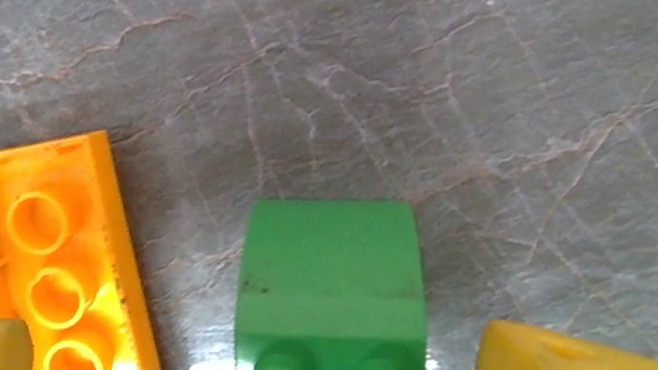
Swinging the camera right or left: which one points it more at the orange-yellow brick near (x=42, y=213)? left
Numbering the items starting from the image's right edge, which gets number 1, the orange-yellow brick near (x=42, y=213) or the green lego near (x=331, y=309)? the green lego
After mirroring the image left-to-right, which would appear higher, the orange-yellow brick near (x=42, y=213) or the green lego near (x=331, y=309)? the orange-yellow brick
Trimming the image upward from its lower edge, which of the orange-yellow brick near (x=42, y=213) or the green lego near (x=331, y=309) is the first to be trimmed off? the green lego
